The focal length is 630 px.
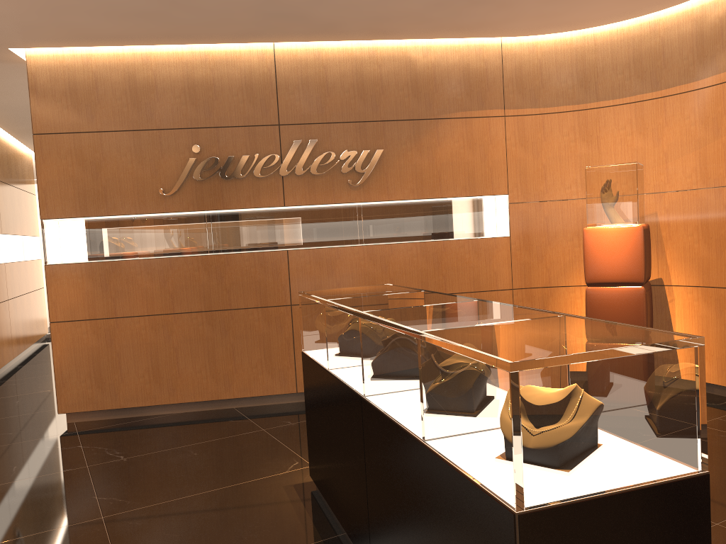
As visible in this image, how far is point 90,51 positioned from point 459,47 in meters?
3.33

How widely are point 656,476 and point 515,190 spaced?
4.64 meters

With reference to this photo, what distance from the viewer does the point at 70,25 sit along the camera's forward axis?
16.0 feet

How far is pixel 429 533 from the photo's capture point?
6.84ft

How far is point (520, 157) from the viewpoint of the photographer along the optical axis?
19.8ft

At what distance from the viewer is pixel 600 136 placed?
5871mm

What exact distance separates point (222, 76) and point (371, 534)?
4.33 metres

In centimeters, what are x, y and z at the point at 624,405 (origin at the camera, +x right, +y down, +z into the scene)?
(68, 35, 163)

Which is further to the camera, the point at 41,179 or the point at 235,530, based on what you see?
the point at 41,179

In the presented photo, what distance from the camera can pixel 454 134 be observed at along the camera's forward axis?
235 inches

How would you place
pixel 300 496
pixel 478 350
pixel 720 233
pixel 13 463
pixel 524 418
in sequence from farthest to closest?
pixel 720 233
pixel 13 463
pixel 300 496
pixel 478 350
pixel 524 418

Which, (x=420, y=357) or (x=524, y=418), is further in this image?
(x=420, y=357)

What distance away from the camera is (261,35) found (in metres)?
5.40

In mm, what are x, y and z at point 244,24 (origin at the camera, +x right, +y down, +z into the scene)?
(-958, -2012, 5105)

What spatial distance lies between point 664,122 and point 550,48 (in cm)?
126

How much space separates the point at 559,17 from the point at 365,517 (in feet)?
14.8

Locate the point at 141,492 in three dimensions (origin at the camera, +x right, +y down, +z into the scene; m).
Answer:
(-1.41, 1.40, 4.00)

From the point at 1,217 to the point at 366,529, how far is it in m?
8.02

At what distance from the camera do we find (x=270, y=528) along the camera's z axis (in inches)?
133

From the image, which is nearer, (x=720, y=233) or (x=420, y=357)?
(x=420, y=357)

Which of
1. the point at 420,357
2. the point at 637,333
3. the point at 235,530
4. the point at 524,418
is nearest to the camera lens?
the point at 524,418

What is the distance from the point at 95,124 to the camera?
18.3 feet

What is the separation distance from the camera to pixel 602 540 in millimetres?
1618
